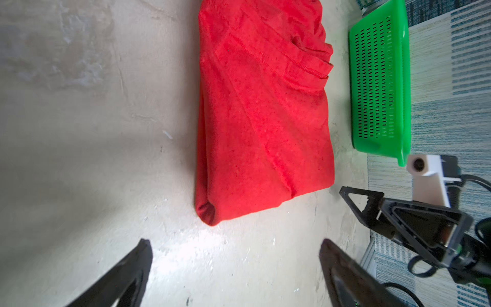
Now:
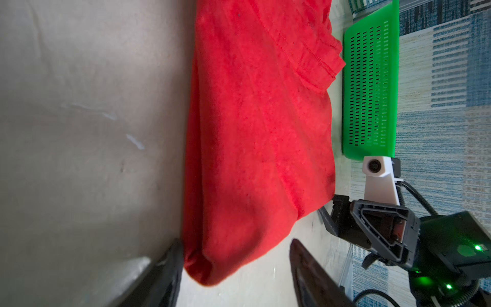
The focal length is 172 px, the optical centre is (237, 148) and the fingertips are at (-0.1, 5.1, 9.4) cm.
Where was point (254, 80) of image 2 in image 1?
[240, 91]
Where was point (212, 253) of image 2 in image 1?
[214, 204]
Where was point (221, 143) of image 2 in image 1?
[218, 134]
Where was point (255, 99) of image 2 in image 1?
[241, 104]
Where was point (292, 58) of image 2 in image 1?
[277, 69]
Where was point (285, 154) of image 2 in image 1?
[274, 143]
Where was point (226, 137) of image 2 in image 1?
[219, 129]
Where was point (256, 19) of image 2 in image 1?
[242, 49]
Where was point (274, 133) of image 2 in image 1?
[262, 127]
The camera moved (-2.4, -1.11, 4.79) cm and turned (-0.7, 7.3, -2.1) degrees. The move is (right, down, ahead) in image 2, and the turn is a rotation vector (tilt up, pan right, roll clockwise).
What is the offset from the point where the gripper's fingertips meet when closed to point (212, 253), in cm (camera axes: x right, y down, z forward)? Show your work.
In image 1: (214, 204)
Lens distortion: small
With the camera's turn undone = (214, 204) rotated by (0.7, -7.3, 2.1) degrees = (189, 202)
Shift in y = 202 - 253 = -51 px
Pixels from centre = 202 - 148 = 54 px
Depth = (focal length * move down - pixels from centre * move ahead) / shift = (172 * (-1.11) - 54 * 4.79) / (-51) = (-190.92 - 258.66) / (-51) = -449.58 / (-51) = 8.8 cm
Right of the camera ~ -1.3 cm
Down from the camera ~ 5.1 cm
Offset = (right, down, depth) - fingertips = (-1.3, 5.1, 8.8) - (-0.1, 5.1, 9.4) = (-1.2, 0.0, -0.6) cm
Between the fingers? yes
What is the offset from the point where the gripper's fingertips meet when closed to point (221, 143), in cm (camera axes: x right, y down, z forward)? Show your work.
In image 1: (218, 134)
Lens distortion: small
With the camera's turn undone = (218, 134) rotated by (0.7, -7.3, 2.1) degrees = (196, 130)
Shift in x = 196 - 221 = -25 px
Pixels from centre = 196 - 237 = -41 px
Depth = (focal length * move right - pixels from centre * move ahead) / shift = (172 * (-2.4) - (-41) * 4.79) / (-25) = (-412.8 - (-196.39)) / (-25) = -216.41 / (-25) = 8.7 cm
Right of the camera = (x - centre x) * depth / focal length = (221 - 237) * 8.7 / 172 = -0.8 cm
Down from the camera = (y - centre y) * depth / focal length = (143 - 148) * 8.7 / 172 = -0.3 cm
Offset = (right, down, depth) - fingertips = (-0.8, -0.3, 8.7) - (-0.1, 5.1, 9.4) = (-0.7, -5.4, -0.7) cm
Between the fingers? no
